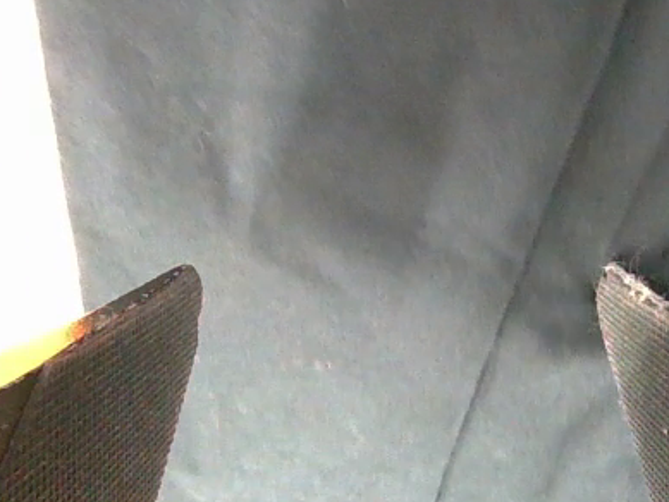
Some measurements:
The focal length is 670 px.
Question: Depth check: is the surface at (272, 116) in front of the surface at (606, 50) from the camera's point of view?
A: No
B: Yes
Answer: A: No

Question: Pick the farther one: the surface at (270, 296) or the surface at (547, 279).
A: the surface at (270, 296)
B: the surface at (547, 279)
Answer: A: the surface at (270, 296)

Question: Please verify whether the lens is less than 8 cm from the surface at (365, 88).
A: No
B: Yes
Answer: A: No

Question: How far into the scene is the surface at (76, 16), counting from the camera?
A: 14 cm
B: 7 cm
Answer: A: 14 cm

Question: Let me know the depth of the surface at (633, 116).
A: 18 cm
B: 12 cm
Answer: B: 12 cm

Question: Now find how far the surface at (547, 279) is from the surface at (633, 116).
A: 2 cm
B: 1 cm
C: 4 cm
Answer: C: 4 cm

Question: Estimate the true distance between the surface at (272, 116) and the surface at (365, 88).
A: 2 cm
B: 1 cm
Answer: A: 2 cm

